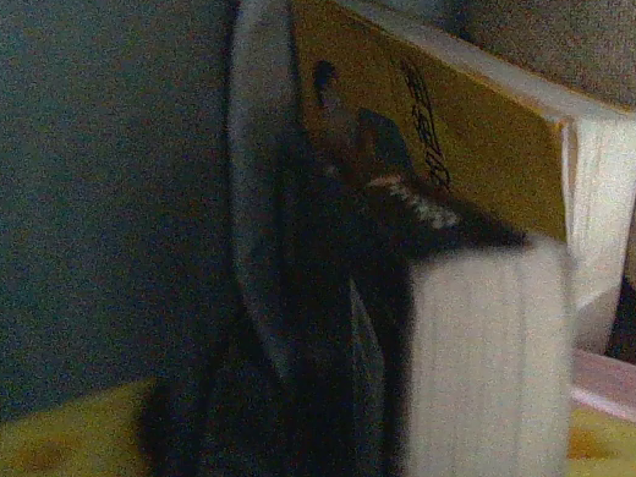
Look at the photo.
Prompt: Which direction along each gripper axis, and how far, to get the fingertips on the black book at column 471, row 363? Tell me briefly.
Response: You'd move 0.6 inches to the right, 1.5 inches up and 1.3 inches back.

